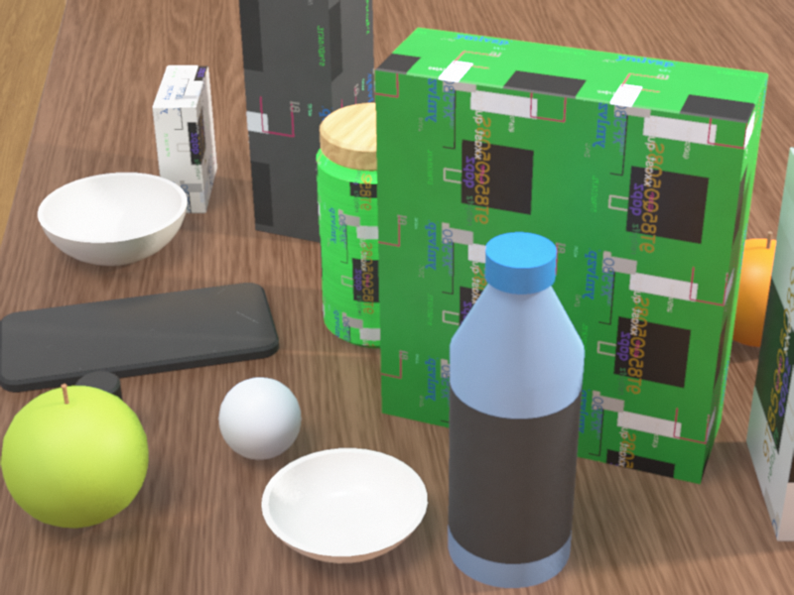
The direct distance between the phone near (136,336) and the bowl near (344,505) works out to 19.6 cm.
The camera sees the bowl near (344,505) at a depth of 71.0 cm.
Of the ball near (260,418) and the phone near (136,336), the one in front from the camera's view is the ball.
The segment joining the box near (187,133) and pixel (351,249) has a length of 20.7 cm.
Out of pixel (557,376) and the box near (187,133), the one further from the camera is the box near (187,133).
